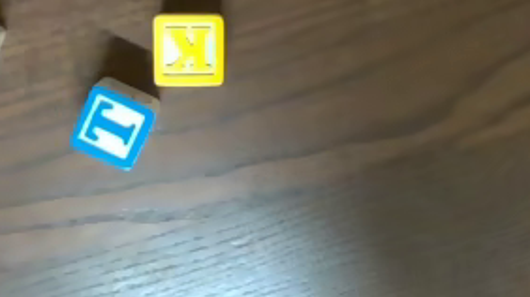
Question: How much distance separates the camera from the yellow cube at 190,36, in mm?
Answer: Around 263 mm.

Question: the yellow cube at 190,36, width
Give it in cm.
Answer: Around 3.0 cm across.

